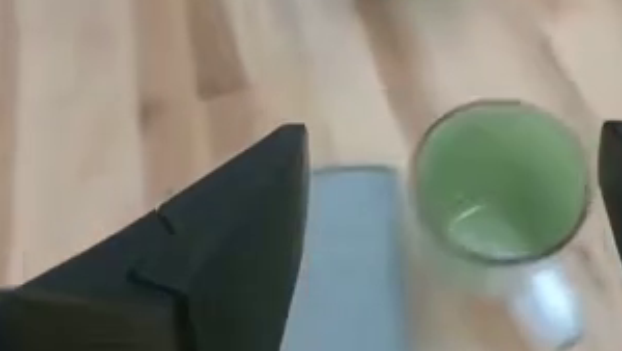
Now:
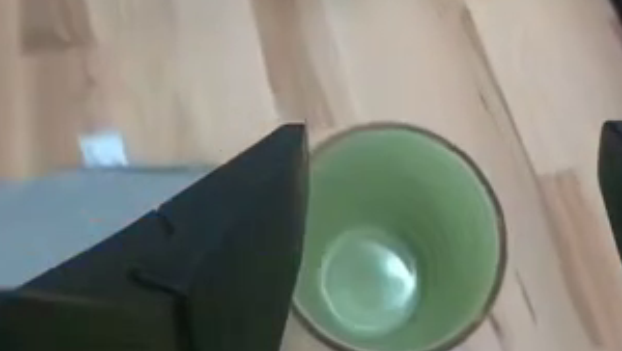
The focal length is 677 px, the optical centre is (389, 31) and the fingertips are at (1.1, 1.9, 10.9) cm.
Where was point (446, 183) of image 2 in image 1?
[540, 151]
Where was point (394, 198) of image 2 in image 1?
[501, 169]
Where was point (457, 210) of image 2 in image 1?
[551, 172]
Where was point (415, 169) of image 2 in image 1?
[513, 142]
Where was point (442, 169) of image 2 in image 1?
[535, 139]
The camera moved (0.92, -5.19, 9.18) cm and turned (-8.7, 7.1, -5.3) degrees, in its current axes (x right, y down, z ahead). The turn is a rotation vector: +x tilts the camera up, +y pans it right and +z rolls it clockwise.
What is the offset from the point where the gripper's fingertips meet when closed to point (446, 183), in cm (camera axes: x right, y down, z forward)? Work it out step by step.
Match in image 1: (540, 151)
Lens distortion: small
Without the rotation = (540, 151) rotated by (8.7, -7.1, 5.3) degrees = (446, 55)
Shift in y = 55 − 183 = -128 px
Pixels from centre = 55 − 31 = 24 px
Depth = (focal length × move down − pixels from centre × move ahead) / shift = (677 × (-5.19) − 24 × 9.18) / (-128) = (-3513.63 − 220.32) / (-128) = -3733.95 / (-128) = 29.2 cm
Right of the camera = (x − centre x) × depth / focal length = (446 − 389) × 29.2 / 677 = 2.5 cm
Down from the camera = (y − centre y) × depth / focal length = (183 − 31) × 29.2 / 677 = 6.6 cm
Offset = (right, down, depth) − fingertips = (2.5, 6.6, 29.2) − (1.1, 1.9, 10.9) = (1.4, 4.7, 18.3) cm
Is that point where the fingertips would close? no
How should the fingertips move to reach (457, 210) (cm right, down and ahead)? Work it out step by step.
Match in image 1: (551, 172)
Lens distortion: small
Without the rotation = (551, 172) rotated by (8.7, -7.1, 5.3) degrees = (454, 75)
Shift in y = 75 − 210 = -135 px
Pixels from centre = 75 − 31 = 44 px
Depth = (focal length × move down − pixels from centre × move ahead) / shift = (677 × (-5.19) − 44 × 9.18) / (-135) = (-3513.63 − 403.92) / (-135) = -3917.55 / (-135) = 29.0 cm
Right of the camera = (x − centre x) × depth / focal length = (457 − 389) × 29.0 / 677 = 2.9 cm
Down from the camera = (y − centre y) × depth / focal length = (210 − 31) × 29.0 / 677 = 7.7 cm
Offset = (right, down, depth) − fingertips = (2.9, 7.7, 29.0) − (1.1, 1.9, 10.9) = (1.8, 5.8, 18.1) cm
Is that point where the fingertips would close? no
